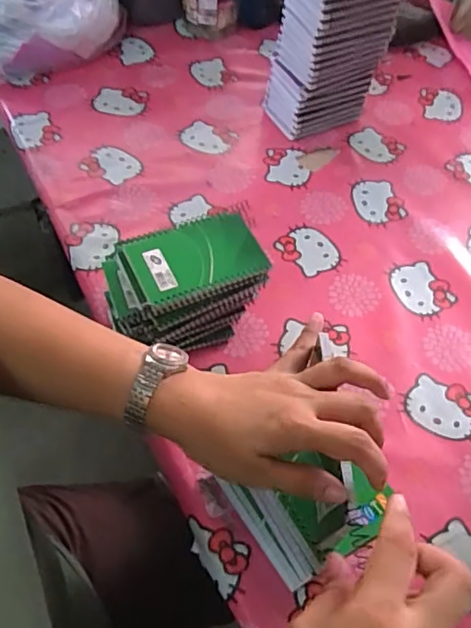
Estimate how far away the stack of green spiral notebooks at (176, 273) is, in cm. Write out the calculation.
Opposite edges: (102, 269), (270, 269)
True size ≈ 18.7 cm
Size in pixels = 270 - 102 = 168 px
Focal length ≈ 560 px
Depth = focal length × true size / size in pixels = 560 × 18.7 / 168 = 62.3 cm
